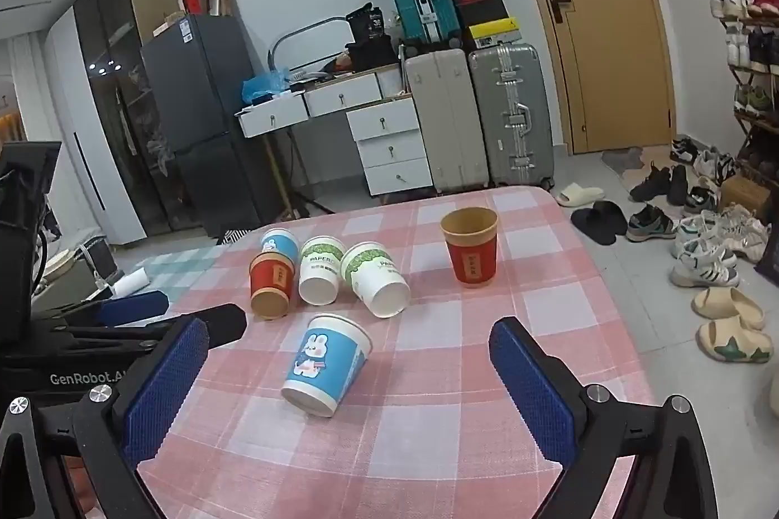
<question>What is the longest measurement of the red cup @ (473, 259)? A rough figure will do.</question>
<answer>approximately 10 centimeters</answer>
<question>I'm wondering how far the blue paper cup @ (334, 350) is from the red cup @ (473, 259). A rough figure will do.</question>
<answer>approximately 20 centimeters</answer>
